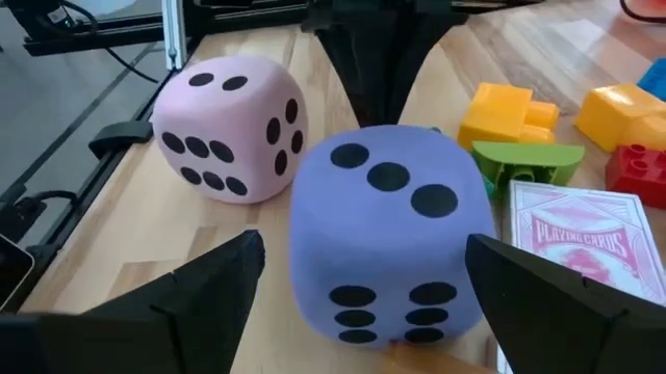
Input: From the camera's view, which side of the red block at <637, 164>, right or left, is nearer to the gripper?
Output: left
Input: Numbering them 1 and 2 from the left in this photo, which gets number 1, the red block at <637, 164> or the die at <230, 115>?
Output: the die
